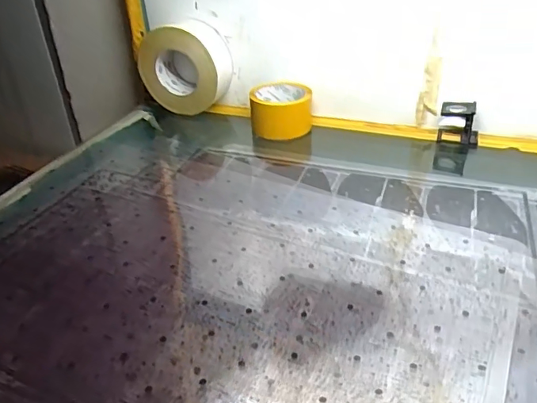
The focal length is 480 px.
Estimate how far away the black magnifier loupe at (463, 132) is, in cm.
68.7
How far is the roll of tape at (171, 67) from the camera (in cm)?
78.4
